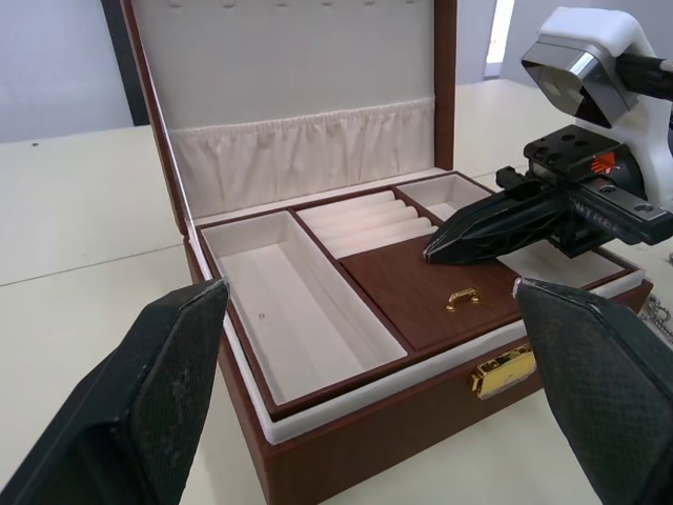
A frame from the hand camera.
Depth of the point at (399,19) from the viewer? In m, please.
0.305
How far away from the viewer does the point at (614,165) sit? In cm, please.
19.5
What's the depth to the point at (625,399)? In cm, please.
6.5
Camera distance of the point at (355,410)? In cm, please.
16.1
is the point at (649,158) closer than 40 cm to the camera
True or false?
True
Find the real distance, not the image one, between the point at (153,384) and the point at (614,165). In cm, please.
21.7
